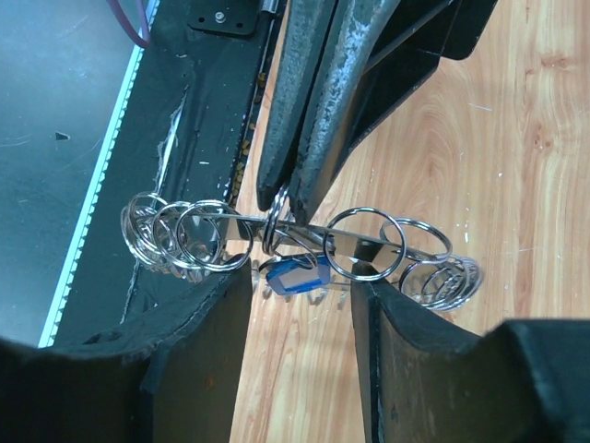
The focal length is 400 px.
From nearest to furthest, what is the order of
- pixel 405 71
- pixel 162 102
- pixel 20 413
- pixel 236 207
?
pixel 20 413
pixel 405 71
pixel 236 207
pixel 162 102

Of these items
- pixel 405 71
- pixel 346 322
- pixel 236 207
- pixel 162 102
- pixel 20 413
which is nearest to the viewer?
pixel 20 413

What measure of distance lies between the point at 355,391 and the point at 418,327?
0.273 m

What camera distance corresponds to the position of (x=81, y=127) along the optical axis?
0.391 metres

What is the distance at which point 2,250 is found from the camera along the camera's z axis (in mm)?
369

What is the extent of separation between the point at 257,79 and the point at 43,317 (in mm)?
291

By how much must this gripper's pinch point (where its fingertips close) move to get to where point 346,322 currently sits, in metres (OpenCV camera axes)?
(0.042, 0.069, 0.188)

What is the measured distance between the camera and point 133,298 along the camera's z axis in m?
0.352

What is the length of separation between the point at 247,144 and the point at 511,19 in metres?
0.303

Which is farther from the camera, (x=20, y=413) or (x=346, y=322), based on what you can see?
(x=346, y=322)

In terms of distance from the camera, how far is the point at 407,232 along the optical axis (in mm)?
352

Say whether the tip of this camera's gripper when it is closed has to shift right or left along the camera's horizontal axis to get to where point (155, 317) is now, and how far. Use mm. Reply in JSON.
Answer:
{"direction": "left", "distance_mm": 35}

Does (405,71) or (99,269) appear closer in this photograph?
(405,71)

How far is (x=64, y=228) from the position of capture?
370mm

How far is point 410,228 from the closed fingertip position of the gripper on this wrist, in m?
0.228

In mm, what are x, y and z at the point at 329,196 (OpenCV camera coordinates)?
(33, -23, 365)

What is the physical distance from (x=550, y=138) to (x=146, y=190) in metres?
0.386

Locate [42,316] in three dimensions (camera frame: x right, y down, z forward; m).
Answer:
(-0.218, 0.082, 0.353)

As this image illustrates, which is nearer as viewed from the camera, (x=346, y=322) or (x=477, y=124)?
(x=346, y=322)

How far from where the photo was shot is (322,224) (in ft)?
1.172

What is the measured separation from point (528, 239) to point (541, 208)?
1.30 inches

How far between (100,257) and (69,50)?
0.723 ft

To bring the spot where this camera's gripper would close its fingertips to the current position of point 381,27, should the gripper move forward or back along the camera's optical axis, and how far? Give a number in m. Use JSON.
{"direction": "back", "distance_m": 0.072}

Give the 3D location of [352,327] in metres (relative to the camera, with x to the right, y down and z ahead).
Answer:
(0.050, 0.090, 0.336)

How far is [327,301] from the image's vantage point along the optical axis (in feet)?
1.122

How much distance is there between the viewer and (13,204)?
0.378 m

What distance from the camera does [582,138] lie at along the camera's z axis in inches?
14.24
